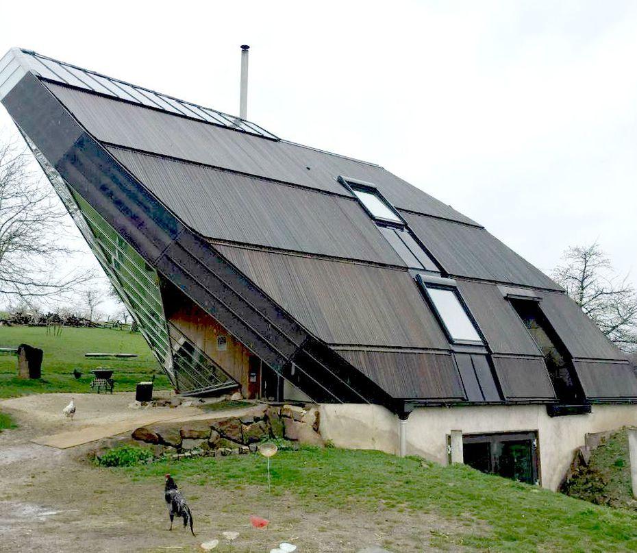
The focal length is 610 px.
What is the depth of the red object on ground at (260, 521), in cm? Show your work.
Opposite edges: (250, 519), (268, 524)
Physical size ≈ 20.8 cm
Apparent size = sqrt((268 - 250)^2 + (524 - 519)^2) = 19 px
Depth = focal length * physical size / apparent size = 610 * 20.8 / 19 = 667.8 cm
